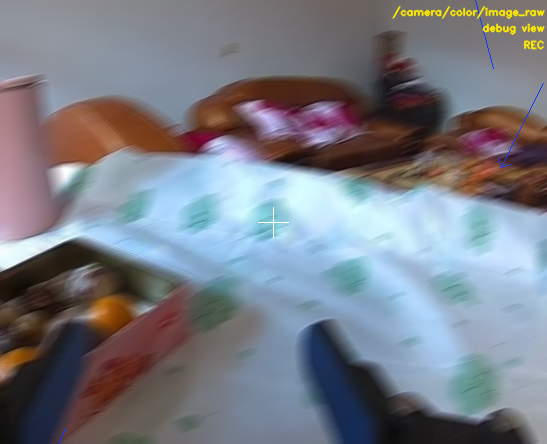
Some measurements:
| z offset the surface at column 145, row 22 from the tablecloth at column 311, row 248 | 6.1 feet |
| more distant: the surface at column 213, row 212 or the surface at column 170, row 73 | the surface at column 170, row 73 |
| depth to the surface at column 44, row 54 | 6.2 feet |
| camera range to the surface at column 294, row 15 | 10.7 feet |
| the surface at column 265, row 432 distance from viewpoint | 0.7 feet |
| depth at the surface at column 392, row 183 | 6.0 feet |
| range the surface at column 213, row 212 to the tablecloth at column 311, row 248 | 0.5 feet |
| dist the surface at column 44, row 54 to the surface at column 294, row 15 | 7.7 feet |
